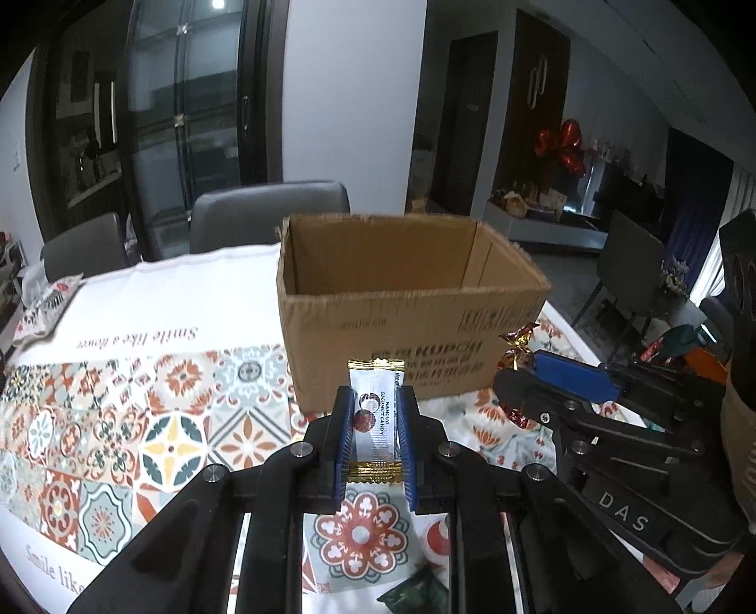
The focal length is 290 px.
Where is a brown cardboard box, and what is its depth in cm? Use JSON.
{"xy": [452, 269], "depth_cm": 37.1}
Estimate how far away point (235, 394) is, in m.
0.292
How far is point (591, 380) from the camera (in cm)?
12.1
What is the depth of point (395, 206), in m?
1.368
